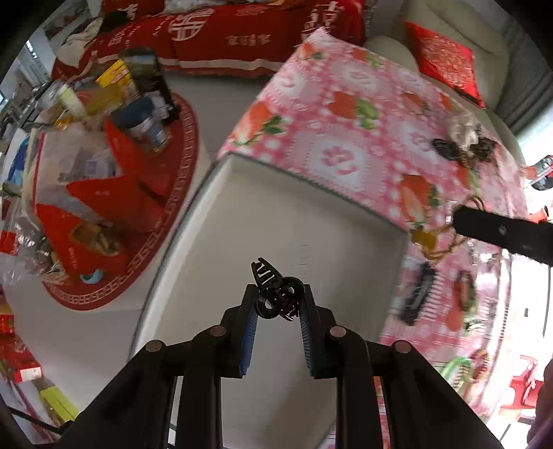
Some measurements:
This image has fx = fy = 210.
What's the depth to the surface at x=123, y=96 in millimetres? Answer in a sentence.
The surface at x=123, y=96 has a depth from the camera of 347mm.

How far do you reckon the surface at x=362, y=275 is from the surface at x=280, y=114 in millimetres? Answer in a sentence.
Measured in 3D, the distance from the surface at x=362, y=275 to the surface at x=280, y=114 is 233mm.

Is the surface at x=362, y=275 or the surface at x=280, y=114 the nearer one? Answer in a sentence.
Of the surface at x=362, y=275 and the surface at x=280, y=114, the one in front from the camera's view is the surface at x=362, y=275.

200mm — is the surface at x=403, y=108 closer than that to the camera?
no

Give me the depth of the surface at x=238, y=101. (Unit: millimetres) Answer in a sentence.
The depth of the surface at x=238, y=101 is 930mm.

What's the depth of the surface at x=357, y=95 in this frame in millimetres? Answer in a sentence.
From the viewpoint of this photo, the surface at x=357, y=95 is 290mm away.

